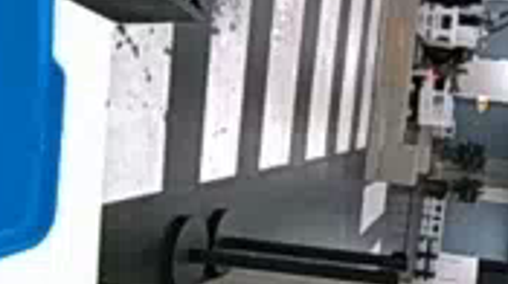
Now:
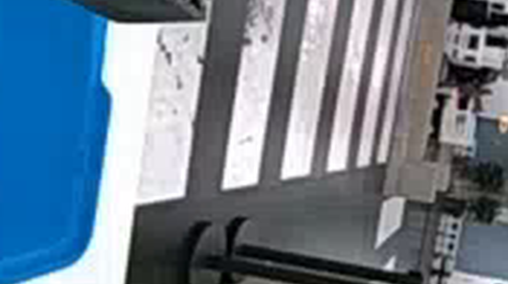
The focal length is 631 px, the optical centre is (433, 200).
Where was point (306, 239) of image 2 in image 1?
[289, 228]
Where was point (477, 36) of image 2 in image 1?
[450, 15]
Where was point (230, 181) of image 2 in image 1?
[207, 173]
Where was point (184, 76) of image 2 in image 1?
[152, 69]
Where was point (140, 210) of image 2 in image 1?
[115, 206]
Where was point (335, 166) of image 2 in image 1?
[314, 154]
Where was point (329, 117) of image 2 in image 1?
[305, 104]
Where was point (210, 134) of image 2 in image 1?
[183, 128]
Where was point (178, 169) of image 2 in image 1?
[152, 164]
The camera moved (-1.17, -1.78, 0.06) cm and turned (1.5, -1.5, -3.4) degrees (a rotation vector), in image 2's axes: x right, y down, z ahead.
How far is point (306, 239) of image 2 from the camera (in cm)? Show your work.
Match in image 1: (289, 228)
Lens distortion: small
Corrected for the turn = (289, 228) rotated by (-1.5, 1.5, 3.4) degrees = (304, 236)
Disparity in y = 236 - 239 = -3 px, too small to triangulate
Estimated depth ~ 412.3 cm
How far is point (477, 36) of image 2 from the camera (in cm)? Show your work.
Match in image 1: (450, 15)
Lens distortion: small
Corrected for the turn = (450, 15) rotated by (-1.5, 1.5, 3.4) degrees = (477, 34)
Disparity in y = 34 - 36 = -2 px, too small to triangulate
Estimated depth ~ 958.8 cm
